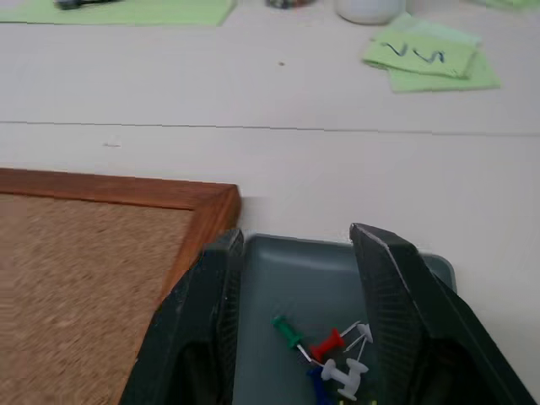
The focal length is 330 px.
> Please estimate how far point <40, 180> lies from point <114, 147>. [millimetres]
50
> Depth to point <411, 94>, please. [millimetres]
243
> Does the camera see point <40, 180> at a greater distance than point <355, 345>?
Yes
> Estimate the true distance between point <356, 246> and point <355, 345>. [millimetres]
57
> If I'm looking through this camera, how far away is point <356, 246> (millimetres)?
107
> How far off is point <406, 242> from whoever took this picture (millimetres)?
78
